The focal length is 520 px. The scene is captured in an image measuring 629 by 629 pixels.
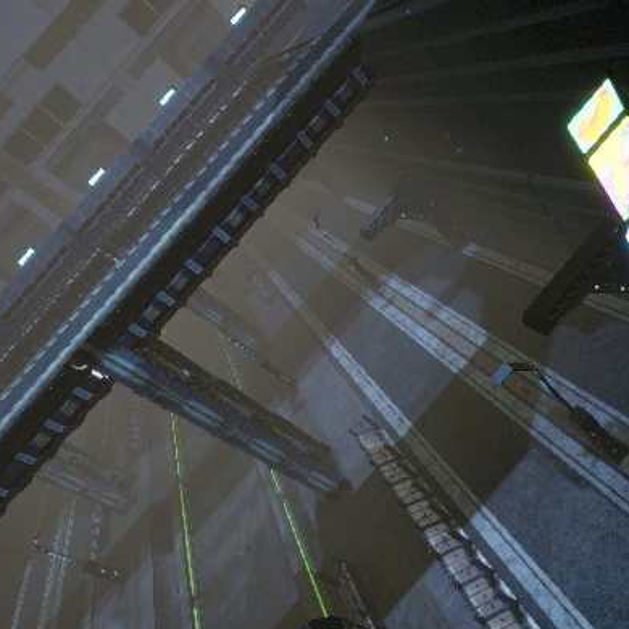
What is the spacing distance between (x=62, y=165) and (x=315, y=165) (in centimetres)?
2580

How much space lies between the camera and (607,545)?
13.1 m

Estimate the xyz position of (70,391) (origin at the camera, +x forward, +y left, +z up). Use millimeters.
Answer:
(17811, 7781, -2467)

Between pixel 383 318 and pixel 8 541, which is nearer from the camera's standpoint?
pixel 383 318

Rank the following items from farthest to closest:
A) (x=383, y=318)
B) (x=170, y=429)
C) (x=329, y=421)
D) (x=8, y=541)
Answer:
(x=8, y=541) > (x=170, y=429) > (x=383, y=318) > (x=329, y=421)

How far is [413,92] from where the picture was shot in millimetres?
15992

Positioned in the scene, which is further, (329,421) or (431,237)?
(431,237)

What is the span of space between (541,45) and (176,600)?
96.5 feet

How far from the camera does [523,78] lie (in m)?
11.0

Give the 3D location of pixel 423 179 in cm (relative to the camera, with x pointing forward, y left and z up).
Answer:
(2284, -501, 610)

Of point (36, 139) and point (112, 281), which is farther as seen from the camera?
point (36, 139)

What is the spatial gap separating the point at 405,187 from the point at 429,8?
12276 millimetres

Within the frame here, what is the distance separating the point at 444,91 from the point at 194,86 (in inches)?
723

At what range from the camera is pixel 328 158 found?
3507 cm

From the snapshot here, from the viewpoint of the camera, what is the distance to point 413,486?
700 inches

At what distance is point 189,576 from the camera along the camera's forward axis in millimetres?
28240

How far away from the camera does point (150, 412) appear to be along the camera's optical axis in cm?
4571

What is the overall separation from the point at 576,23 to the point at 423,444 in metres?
15.5

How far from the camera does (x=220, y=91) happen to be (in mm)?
28686

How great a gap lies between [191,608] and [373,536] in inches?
468

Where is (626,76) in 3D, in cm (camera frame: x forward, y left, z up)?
(862, -561, 427)

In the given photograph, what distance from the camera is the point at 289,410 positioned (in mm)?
29055

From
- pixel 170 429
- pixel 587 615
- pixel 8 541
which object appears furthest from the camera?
pixel 8 541
